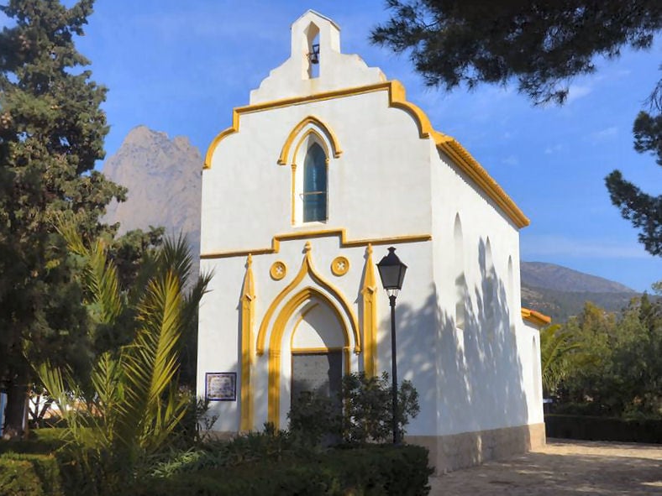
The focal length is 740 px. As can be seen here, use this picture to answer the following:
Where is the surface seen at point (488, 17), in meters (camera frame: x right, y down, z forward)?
(2.03, -2.98, 9.54)

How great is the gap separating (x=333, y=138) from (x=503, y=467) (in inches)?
318

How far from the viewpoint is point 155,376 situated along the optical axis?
307 inches

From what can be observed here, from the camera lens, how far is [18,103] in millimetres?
20932

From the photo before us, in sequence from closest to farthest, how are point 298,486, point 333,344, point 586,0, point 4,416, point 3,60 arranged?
point 298,486
point 586,0
point 333,344
point 4,416
point 3,60

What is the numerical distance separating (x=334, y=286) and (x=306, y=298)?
775mm

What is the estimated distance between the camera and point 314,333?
16187 millimetres

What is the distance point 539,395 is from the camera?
935 inches

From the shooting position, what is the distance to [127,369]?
796 cm

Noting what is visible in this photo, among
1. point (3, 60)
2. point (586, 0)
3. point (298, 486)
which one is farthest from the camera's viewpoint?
point (3, 60)

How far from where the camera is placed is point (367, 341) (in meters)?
14.9

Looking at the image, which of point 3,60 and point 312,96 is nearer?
point 312,96

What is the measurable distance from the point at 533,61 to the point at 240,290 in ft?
29.1

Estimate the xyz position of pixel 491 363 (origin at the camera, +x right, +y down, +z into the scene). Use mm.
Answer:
(4040, 2911, 18549)

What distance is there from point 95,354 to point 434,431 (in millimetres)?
8372

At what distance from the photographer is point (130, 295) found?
30.0 feet

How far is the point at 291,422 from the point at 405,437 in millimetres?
3740

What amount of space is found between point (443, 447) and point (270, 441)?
6.09m

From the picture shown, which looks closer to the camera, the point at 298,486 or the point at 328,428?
the point at 298,486

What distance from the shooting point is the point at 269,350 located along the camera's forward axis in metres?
16.0

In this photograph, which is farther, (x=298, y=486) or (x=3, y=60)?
(x=3, y=60)

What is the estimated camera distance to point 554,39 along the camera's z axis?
32.5 feet

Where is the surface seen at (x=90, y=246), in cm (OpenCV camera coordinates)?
(-312, -2, 958)
